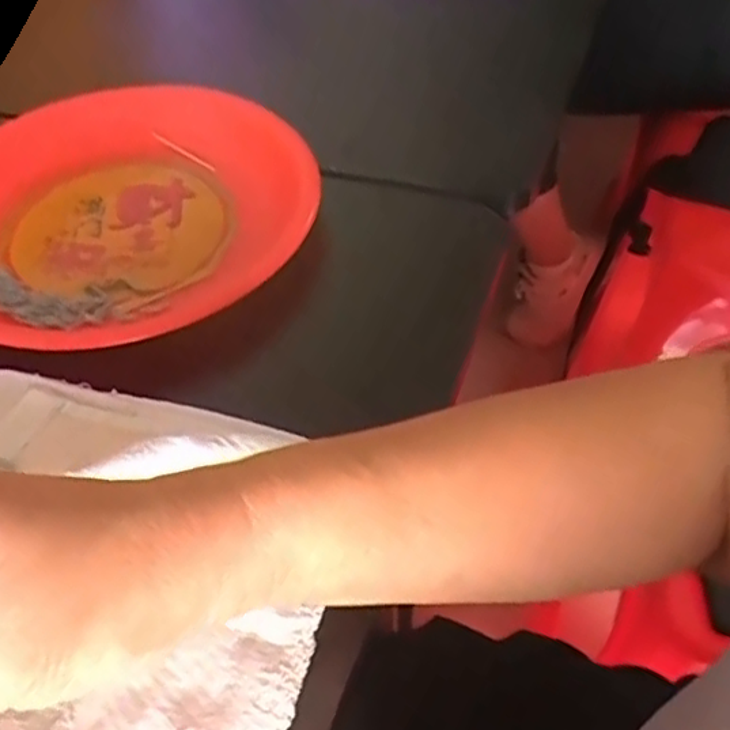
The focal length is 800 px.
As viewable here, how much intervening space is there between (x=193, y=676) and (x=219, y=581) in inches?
3.92

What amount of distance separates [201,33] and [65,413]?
0.490m

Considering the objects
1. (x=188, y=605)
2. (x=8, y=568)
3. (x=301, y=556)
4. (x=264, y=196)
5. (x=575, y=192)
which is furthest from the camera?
(x=575, y=192)

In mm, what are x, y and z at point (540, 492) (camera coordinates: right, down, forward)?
(59, 43, 270)

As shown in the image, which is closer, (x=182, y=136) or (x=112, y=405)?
(x=112, y=405)

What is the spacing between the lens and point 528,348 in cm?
142.7

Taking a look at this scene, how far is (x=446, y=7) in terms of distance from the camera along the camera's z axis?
28.74 inches

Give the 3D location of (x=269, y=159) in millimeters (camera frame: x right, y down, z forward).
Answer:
(-58, -124, 488)

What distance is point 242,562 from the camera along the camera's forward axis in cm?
21.2

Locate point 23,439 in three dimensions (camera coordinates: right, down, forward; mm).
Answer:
(-157, 34, 360)

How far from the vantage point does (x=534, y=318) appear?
136.9cm

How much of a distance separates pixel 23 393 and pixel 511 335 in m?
1.110

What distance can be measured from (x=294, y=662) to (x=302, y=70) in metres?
0.618

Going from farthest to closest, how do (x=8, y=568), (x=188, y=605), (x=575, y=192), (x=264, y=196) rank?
(x=575, y=192) > (x=264, y=196) > (x=188, y=605) > (x=8, y=568)

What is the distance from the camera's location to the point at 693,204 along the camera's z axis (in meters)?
0.905

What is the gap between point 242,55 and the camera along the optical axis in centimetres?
75.7

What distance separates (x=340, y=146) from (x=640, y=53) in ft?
1.417

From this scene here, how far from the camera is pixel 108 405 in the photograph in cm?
37.3

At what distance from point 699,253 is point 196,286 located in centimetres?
67.0

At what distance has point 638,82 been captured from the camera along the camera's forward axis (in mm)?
1048

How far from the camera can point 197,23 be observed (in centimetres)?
73.0

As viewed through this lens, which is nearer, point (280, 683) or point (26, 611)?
point (26, 611)

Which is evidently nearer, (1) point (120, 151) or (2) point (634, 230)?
(1) point (120, 151)
